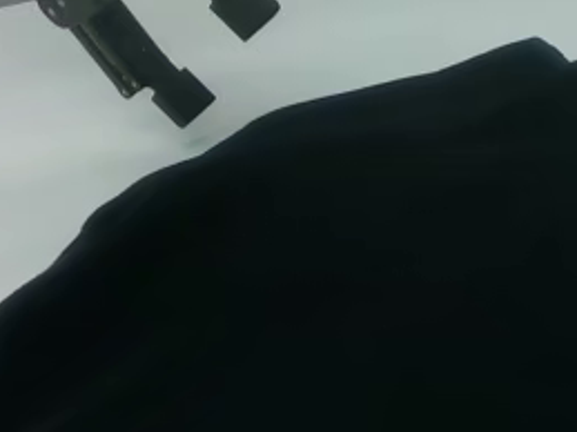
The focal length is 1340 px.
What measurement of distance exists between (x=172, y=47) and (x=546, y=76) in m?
0.20

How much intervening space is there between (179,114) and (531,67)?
15.0 centimetres

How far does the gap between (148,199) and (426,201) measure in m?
0.10

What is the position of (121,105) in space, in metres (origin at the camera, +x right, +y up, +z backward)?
(-0.074, 0.049, -0.607)

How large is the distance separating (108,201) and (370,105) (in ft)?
0.39

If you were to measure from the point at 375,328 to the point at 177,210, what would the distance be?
0.332ft

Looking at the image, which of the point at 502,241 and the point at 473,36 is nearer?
the point at 502,241

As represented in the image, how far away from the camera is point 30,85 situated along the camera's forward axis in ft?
2.10

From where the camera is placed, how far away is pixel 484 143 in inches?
19.99

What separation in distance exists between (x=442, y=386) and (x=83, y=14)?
208 millimetres

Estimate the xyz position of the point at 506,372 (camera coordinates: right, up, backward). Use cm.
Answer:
(6.2, -4.4, -37.9)

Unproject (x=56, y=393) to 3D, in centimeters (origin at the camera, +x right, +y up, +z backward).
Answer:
(-6.6, -5.1, -39.8)

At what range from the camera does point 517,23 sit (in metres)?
0.64

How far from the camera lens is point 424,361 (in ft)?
1.28

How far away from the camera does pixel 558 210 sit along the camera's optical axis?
457 millimetres

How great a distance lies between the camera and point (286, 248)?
17.81 inches

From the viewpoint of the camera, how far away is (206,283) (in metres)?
0.44

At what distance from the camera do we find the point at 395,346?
0.40 metres

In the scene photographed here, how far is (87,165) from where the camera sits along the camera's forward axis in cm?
55.2

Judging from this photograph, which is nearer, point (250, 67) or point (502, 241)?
point (502, 241)
